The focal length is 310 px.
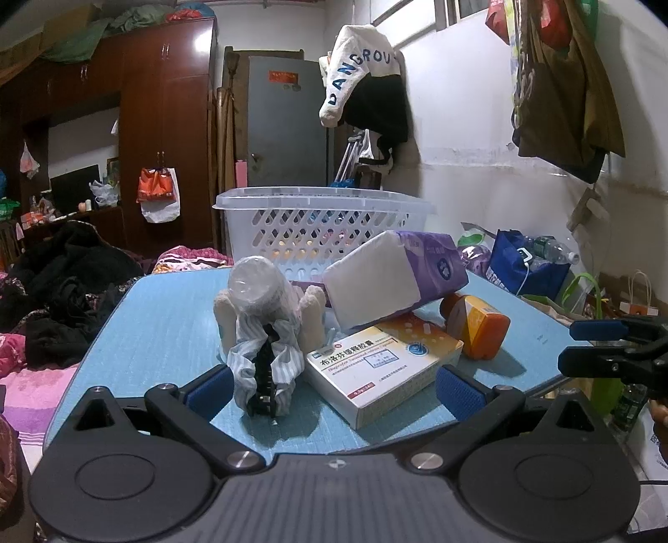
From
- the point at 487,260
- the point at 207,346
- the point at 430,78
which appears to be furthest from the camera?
the point at 430,78

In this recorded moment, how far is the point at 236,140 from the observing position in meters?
2.52

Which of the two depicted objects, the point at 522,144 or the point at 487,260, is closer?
the point at 522,144

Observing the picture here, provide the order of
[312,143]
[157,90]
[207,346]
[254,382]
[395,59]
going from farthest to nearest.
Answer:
[312,143] > [157,90] > [395,59] > [207,346] > [254,382]

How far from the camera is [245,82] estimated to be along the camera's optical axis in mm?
2274

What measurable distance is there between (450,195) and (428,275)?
111.9cm

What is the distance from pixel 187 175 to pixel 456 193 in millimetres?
2016

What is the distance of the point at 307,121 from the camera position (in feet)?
8.40

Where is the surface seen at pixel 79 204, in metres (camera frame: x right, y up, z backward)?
(-2.275, 0.825, -1.982)

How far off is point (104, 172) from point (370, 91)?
8.539ft

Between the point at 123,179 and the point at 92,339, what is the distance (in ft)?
6.29

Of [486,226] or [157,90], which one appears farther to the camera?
[157,90]

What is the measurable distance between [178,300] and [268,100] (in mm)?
2686

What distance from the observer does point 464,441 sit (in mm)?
64

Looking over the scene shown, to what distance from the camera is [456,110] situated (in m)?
1.06

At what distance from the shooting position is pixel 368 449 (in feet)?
0.59

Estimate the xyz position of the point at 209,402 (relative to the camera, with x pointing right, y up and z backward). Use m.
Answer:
(-0.049, -0.042, -0.111)

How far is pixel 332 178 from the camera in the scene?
2860mm

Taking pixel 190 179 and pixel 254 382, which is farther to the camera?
pixel 190 179

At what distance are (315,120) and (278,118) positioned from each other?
0.35 m

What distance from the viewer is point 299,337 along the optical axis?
0.25 metres

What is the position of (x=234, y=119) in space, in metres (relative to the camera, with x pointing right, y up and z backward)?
(-0.933, 1.648, -2.455)

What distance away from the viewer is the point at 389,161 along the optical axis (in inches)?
61.36
